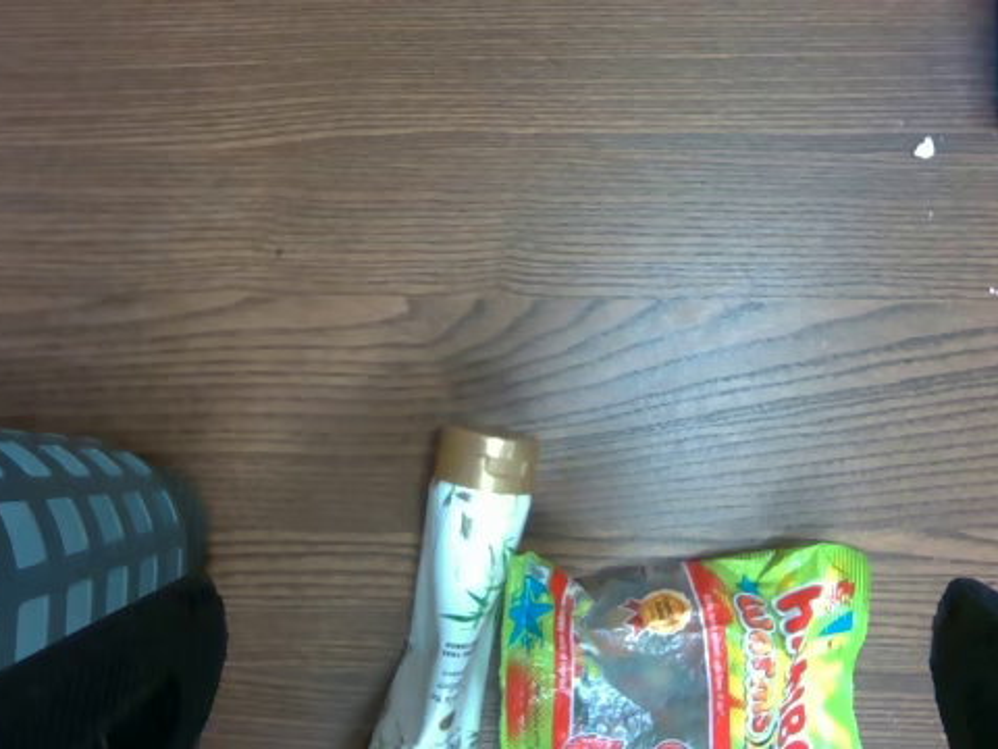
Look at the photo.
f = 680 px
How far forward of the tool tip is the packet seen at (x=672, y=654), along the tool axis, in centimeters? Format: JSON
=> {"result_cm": 14.8}
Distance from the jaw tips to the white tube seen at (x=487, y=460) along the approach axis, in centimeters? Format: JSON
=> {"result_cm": 18.4}
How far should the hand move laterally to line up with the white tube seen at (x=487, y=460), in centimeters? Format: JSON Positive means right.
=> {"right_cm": -3.7}
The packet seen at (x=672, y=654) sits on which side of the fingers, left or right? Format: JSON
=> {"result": "right"}
